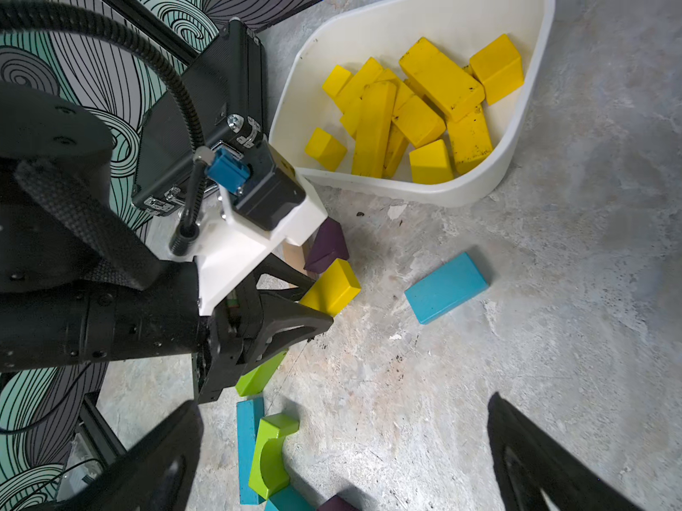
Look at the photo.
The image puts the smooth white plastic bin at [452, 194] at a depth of 7.9 in.
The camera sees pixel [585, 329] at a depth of 7.6 in.
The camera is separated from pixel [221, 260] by 6.3 in.
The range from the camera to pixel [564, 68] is 9.1 in.
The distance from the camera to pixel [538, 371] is 7.9 in.
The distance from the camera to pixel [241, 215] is 5.5 in.
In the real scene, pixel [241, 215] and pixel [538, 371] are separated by 8.5 in, point to point.
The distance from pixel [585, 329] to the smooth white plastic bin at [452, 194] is 4.7 in.
